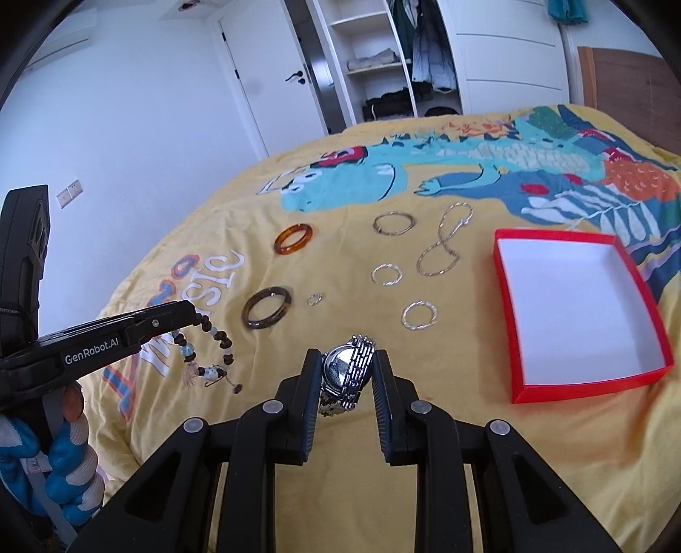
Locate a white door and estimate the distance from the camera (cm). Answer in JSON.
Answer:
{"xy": [273, 85], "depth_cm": 155.4}

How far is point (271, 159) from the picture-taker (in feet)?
3.70

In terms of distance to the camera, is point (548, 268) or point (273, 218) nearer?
point (548, 268)

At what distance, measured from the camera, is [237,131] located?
1.94m

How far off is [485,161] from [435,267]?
402mm

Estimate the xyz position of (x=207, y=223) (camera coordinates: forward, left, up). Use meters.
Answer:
(0.688, 0.413, 0.201)

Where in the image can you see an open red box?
[575,306]

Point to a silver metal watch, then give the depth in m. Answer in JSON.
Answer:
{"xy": [347, 368], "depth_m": 0.115}

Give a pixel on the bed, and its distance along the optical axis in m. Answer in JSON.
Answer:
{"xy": [213, 349], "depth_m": 0.314}

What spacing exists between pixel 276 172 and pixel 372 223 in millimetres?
621

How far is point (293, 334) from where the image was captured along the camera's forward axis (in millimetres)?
306

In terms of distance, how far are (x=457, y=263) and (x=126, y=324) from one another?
339 mm

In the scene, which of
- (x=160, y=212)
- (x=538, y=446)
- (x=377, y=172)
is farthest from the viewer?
(x=160, y=212)

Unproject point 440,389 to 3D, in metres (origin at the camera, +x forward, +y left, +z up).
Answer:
(0.211, -0.083, -0.088)

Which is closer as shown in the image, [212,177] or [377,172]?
[377,172]

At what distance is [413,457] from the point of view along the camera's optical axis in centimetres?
6.5

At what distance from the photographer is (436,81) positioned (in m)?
1.07

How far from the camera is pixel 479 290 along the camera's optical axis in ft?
0.90

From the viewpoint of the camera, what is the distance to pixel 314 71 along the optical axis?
1391mm

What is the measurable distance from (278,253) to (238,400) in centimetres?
26.9

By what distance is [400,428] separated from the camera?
7.2cm
